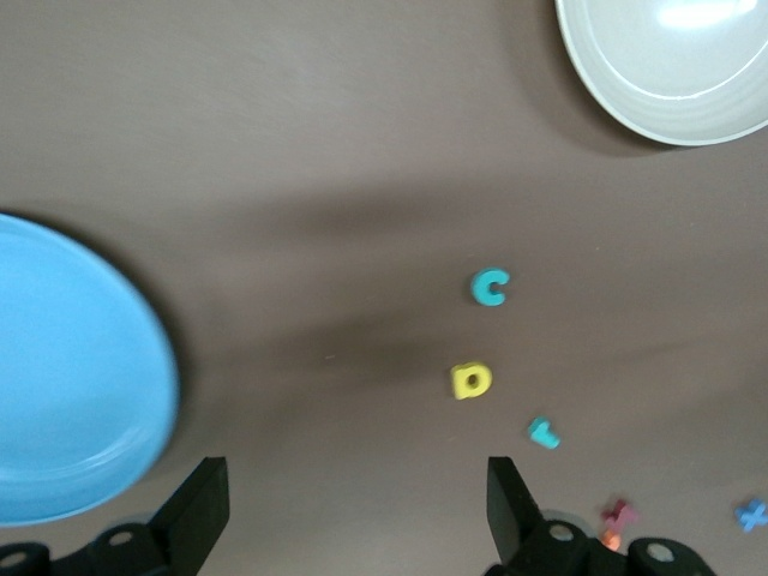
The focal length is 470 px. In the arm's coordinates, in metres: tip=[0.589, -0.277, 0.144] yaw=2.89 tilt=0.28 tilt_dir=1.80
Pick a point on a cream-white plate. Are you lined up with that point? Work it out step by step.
Cream-white plate: pixel (676, 66)
Where the gripper would land: (339, 311)
Error right in the image ≈ 0.218 m
Error up in the image ≈ 0.147 m
Image right, in the arm's axes = (cos(yaw), sin(yaw)) = (cos(2.89), sin(2.89)) = (-0.969, 0.249)
Image up, in the arm's axes = (-sin(yaw), cos(yaw)) = (-0.249, -0.969)
Move = error right * image right + error up * image up = 0.218 * (-0.969, 0.249) + 0.147 * (-0.249, -0.969) = (-0.248, -0.088) m
New position = tip + move = (0.589, -0.277) + (-0.248, -0.088) = (0.341, -0.365) m
Distance to move = sqrt((-0.248)^2 + (-0.088)^2) = 0.263 m
Lined up (within 0.02 m)? 0.263 >= 0.02, so no
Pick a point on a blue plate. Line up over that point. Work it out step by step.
Blue plate: pixel (89, 378)
Where the gripper would land: (339, 311)
Error right in the image ≈ -0.158 m
Error up in the image ≈ -0.028 m
Image right, in the arm's axes = (cos(yaw), sin(yaw)) = (cos(2.89), sin(2.89)) = (-0.969, 0.249)
Image up, in the arm's axes = (-sin(yaw), cos(yaw)) = (-0.249, -0.969)
Move = error right * image right + error up * image up = -0.158 * (-0.969, 0.249) + (-0.028) * (-0.249, -0.969) = (0.160, -0.012) m
New position = tip + move = (0.589, -0.277) + (0.160, -0.012) = (0.749, -0.289) m
Distance to move = sqrt(0.160^2 + (-0.012)^2) = 0.160 m
Lined up already (within 0.02 m)? 0.160 >= 0.02, so no
